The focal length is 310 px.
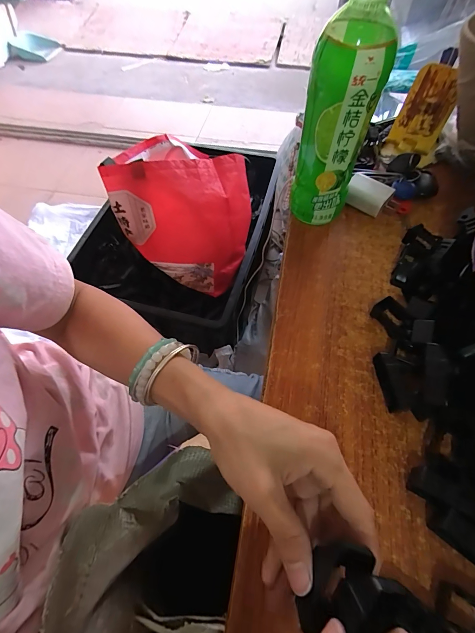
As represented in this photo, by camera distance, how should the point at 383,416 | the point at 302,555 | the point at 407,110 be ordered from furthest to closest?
the point at 407,110 → the point at 383,416 → the point at 302,555

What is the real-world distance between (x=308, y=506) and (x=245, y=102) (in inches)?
79.65

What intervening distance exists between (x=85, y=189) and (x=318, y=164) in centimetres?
157.0

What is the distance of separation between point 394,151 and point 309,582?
49.5cm

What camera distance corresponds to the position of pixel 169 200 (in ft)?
1.89

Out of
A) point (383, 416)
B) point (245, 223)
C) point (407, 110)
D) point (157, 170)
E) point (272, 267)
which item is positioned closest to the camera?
point (383, 416)

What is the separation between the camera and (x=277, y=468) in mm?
174

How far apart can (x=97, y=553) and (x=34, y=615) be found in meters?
0.06

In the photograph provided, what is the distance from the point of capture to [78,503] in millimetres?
283

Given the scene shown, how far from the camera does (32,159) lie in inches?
60.94

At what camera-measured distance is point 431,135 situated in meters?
0.40

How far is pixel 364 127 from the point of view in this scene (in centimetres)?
27.9

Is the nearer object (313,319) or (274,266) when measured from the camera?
(313,319)

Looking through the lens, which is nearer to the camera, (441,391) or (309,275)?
(441,391)

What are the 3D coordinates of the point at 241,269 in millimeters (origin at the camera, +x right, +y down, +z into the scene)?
(9, -106, 709)

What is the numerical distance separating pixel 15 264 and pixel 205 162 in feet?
1.56

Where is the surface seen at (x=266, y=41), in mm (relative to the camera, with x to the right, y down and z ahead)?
(192, -1793, 2034)

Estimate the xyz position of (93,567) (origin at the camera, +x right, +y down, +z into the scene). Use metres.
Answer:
(-0.139, 0.243, 0.302)

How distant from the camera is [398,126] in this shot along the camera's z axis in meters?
0.41

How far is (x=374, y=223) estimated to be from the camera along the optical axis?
374mm

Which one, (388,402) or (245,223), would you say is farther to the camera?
(245,223)

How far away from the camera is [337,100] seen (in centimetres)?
25.6

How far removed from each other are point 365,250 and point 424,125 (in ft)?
0.65
